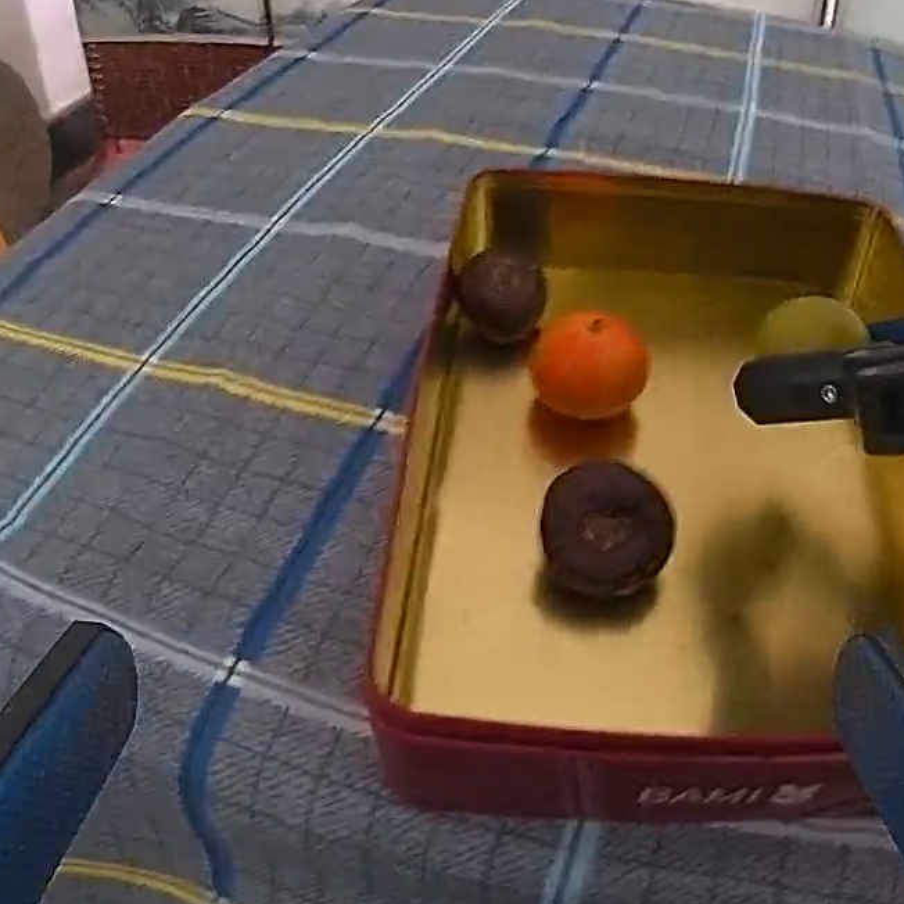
**I want to know how far the brown fruit at (603, 517) is from the camera.**
approx. 23.8 centimetres

**The orange at (588, 361) — how wide is it in reality?**
approx. 4.2 centimetres

**Planning a pinch grasp on the brown fruit at (603, 517): how wide is it?**
approx. 4.0 centimetres

